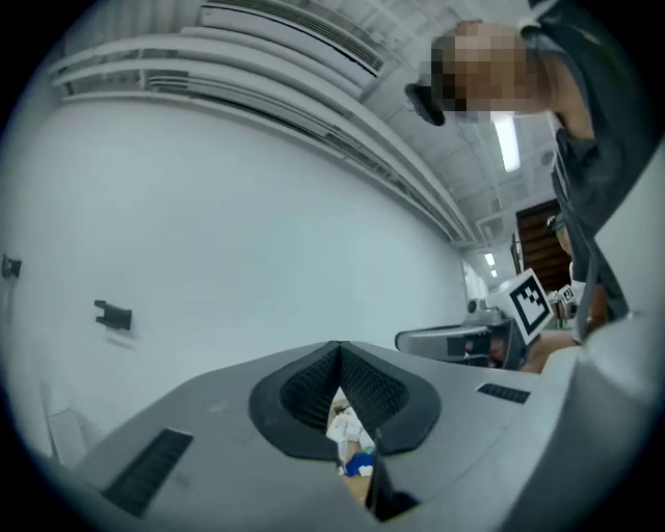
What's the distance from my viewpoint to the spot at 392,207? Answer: Around 158 cm.
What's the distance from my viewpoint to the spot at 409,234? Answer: Around 167 cm.
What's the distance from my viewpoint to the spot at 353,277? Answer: Around 107 cm.
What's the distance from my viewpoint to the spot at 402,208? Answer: Around 172 cm.
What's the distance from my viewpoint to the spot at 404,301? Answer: Around 135 cm.
